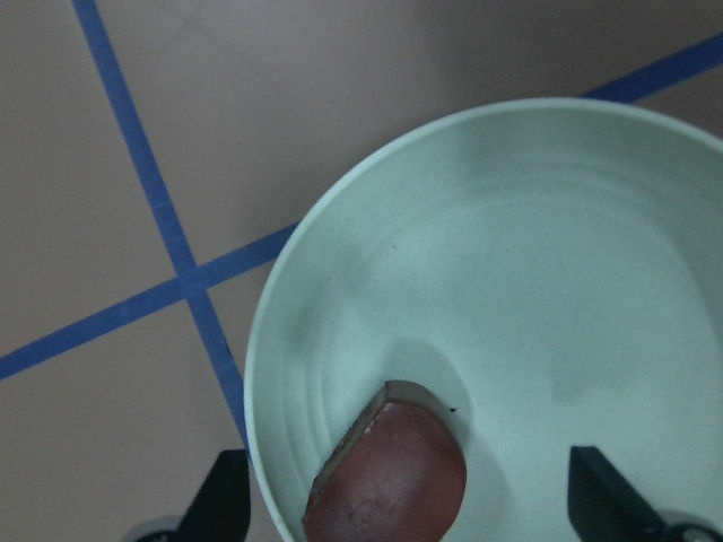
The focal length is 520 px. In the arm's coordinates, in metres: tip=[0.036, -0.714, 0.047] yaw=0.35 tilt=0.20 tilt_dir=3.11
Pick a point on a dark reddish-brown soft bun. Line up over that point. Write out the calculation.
Dark reddish-brown soft bun: pixel (390, 473)
Where the gripper would land: (406, 454)
Offset right in the image ≈ -0.005 m
Offset up in the image ≈ -0.006 m
Image right, in the arm's axes = (cos(yaw), sin(yaw)) = (cos(0.35), sin(0.35)) = (0.939, 0.343)
Image up, in the arm's axes = (-sin(yaw), cos(yaw)) = (-0.343, 0.939)
Move = offset right × image right + offset up × image up = -0.005 × (0.939, 0.343) + (-0.006) × (-0.343, 0.939) = (-0.003, -0.007) m
New position = tip + move = (0.036, -0.714) + (-0.003, -0.007) = (0.033, -0.721) m
Length of the move = √((-0.003)² + (-0.007)²) = 0.008 m
Lined up already (within 0.02 m)? 0.008 < 0.02, so yes
